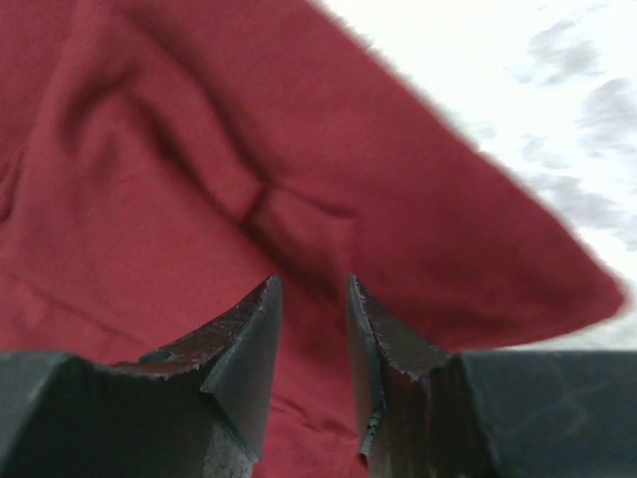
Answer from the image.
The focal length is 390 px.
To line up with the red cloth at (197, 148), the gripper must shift left.
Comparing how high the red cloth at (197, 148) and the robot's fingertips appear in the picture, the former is higher.
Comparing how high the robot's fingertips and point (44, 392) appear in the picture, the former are higher.
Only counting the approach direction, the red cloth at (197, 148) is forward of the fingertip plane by 5 centimetres.
